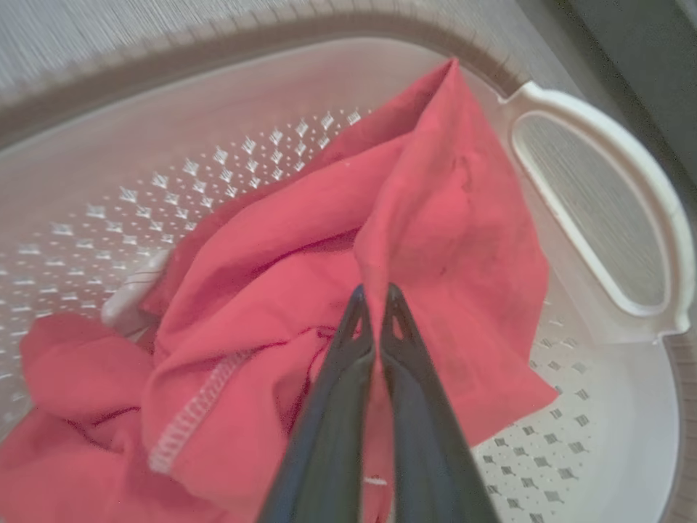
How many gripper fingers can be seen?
Two gripper fingers can be seen.
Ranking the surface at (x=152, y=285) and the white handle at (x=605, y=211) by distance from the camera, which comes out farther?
The white handle at (x=605, y=211).
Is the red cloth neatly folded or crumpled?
crumpled
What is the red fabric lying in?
It is lying in a white plastic basket with small diamond-shaped holes.
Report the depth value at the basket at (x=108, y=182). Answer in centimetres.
13.3cm.
